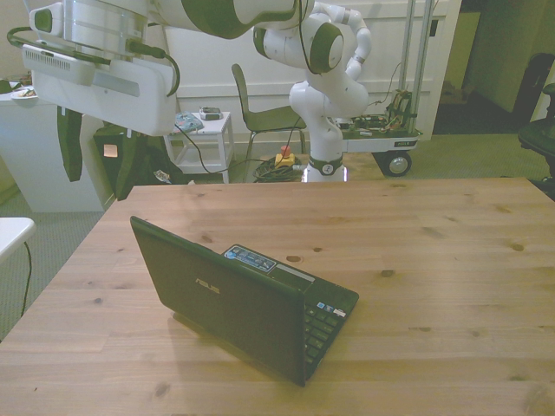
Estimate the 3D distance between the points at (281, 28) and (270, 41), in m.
0.05
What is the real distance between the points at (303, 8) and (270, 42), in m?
0.11
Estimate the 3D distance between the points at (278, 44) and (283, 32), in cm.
2.8
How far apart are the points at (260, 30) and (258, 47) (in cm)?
3.9
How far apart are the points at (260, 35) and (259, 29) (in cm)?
1.1
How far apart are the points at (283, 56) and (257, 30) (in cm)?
8.1
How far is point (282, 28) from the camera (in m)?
0.72
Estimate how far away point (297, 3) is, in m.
0.64
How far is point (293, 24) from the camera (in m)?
0.72
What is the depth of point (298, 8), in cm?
65.3
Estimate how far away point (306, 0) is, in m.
0.67
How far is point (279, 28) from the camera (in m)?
0.72
